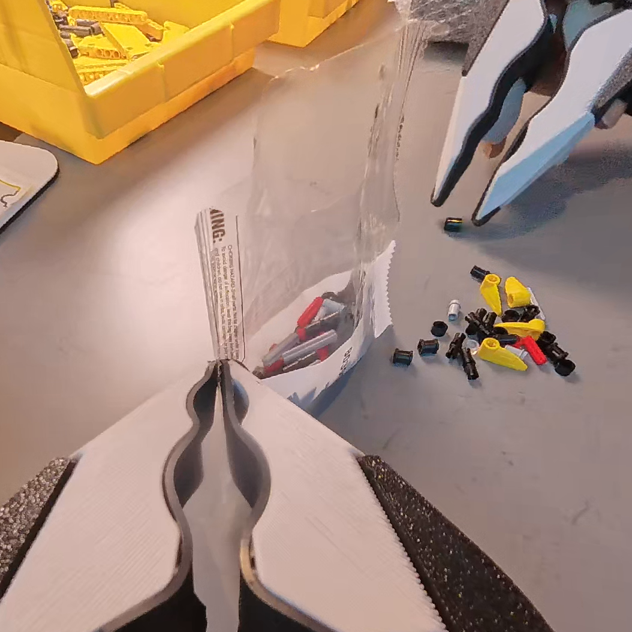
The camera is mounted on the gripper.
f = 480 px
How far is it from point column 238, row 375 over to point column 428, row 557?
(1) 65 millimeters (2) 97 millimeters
(1)
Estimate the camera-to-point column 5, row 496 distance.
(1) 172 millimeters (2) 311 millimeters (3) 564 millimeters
(1)
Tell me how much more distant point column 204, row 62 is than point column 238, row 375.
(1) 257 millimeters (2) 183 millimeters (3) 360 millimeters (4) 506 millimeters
(1)
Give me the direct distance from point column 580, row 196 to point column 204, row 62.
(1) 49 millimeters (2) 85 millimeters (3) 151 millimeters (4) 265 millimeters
(4)
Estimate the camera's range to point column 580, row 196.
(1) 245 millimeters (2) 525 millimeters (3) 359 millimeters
(3)
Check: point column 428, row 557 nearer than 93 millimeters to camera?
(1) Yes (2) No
(1)
